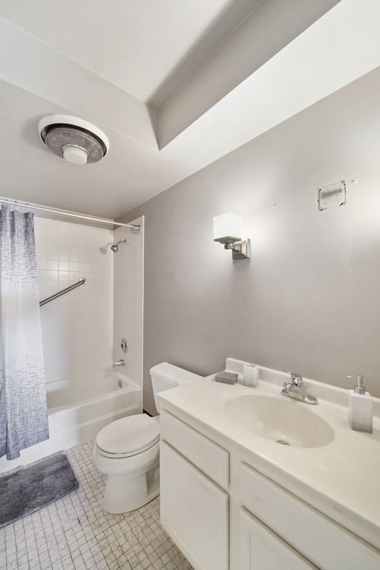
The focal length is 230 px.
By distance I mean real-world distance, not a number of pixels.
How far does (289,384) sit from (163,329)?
3.66 feet

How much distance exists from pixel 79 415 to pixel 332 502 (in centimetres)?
201

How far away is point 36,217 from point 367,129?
268 cm

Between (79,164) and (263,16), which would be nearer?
(263,16)

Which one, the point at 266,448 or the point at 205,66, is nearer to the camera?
the point at 266,448

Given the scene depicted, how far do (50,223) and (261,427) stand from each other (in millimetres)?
2583

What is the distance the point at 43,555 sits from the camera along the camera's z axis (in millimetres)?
1149

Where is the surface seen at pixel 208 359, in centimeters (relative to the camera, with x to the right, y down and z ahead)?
(12, 48, 157)

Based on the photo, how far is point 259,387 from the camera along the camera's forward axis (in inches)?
46.9

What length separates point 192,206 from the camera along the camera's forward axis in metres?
1.71

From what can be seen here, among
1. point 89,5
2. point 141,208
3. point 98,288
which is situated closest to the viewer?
point 89,5

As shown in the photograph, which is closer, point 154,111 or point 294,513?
point 294,513

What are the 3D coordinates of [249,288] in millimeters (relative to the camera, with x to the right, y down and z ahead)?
(334, 17, 1338)

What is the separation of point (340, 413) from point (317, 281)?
53cm

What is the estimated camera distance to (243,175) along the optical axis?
1374 mm

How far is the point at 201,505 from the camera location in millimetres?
892

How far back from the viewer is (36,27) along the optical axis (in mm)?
893

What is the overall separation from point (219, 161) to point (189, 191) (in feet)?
1.04

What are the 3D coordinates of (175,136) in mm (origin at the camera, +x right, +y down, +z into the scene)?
(-80, -829, 1266)

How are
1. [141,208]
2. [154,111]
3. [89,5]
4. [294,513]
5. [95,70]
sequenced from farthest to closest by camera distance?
[141,208] > [154,111] > [95,70] > [89,5] > [294,513]

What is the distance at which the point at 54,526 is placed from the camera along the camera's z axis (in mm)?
1294

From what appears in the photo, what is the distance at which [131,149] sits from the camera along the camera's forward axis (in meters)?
1.39

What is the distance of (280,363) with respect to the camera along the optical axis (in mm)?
1201
